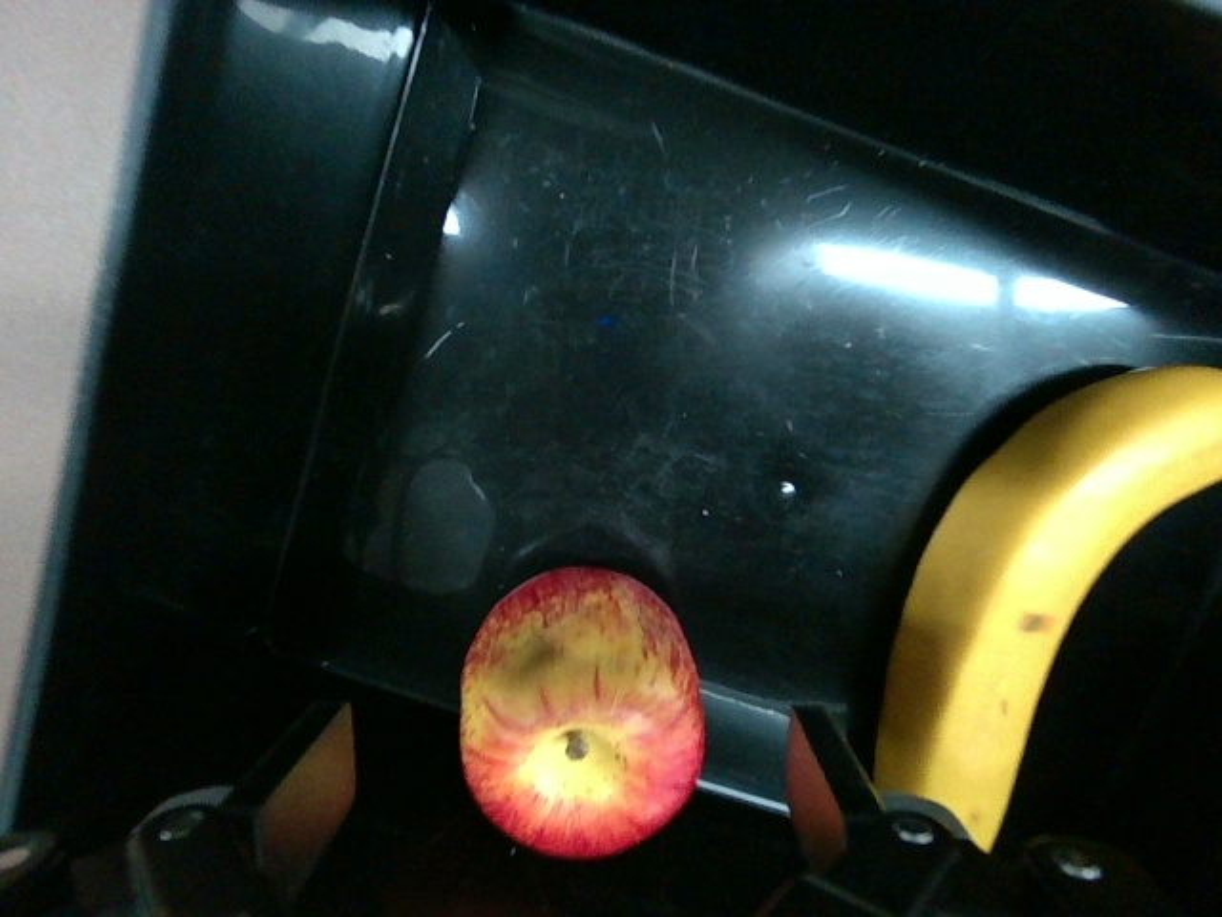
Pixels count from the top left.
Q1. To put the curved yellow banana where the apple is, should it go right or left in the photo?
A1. left

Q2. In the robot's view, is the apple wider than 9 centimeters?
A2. no

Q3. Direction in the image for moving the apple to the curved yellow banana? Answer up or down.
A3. up

